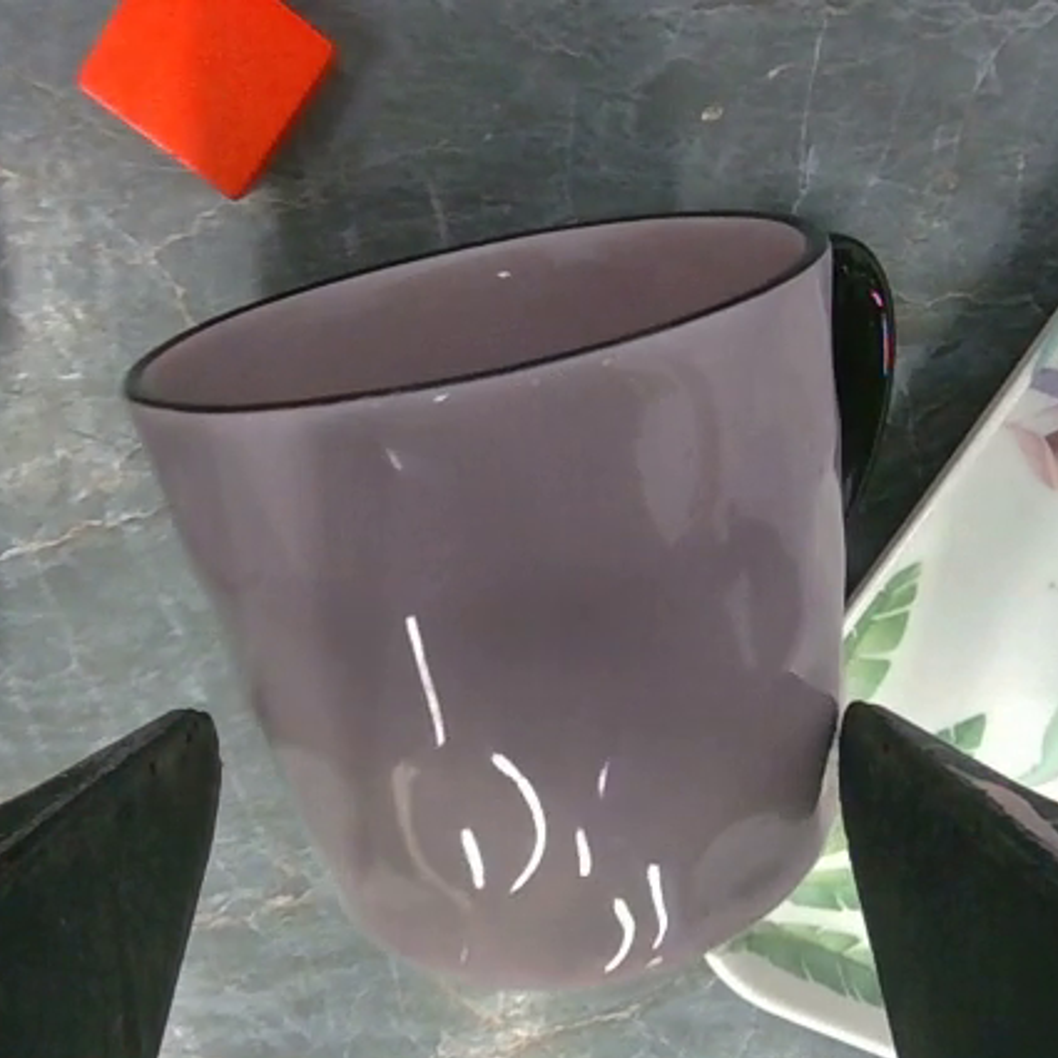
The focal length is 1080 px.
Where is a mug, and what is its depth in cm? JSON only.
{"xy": [509, 446], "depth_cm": 10.6}
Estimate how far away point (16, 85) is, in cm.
16.1
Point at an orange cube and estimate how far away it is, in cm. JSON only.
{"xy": [200, 68], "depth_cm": 14.2}
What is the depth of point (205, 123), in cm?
14.5
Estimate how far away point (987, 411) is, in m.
0.20
